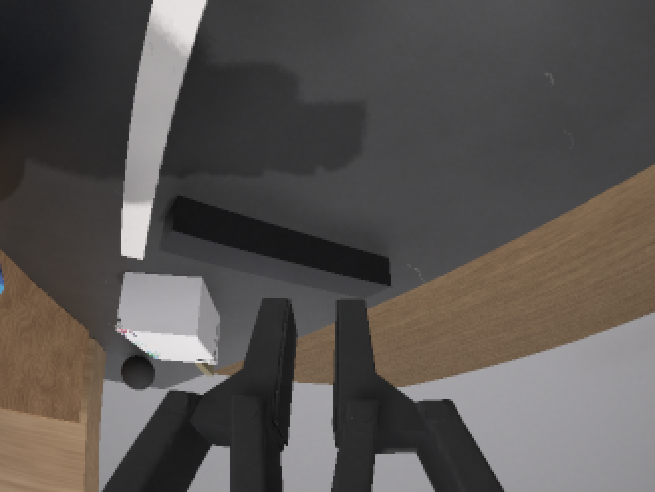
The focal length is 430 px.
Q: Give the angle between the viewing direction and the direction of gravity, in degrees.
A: 64
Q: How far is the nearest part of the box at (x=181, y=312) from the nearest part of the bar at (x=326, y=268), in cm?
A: 5.6
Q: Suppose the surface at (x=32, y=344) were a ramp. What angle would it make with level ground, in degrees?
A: 90
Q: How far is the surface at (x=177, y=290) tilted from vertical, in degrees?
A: 0
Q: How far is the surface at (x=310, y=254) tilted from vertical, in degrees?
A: 1
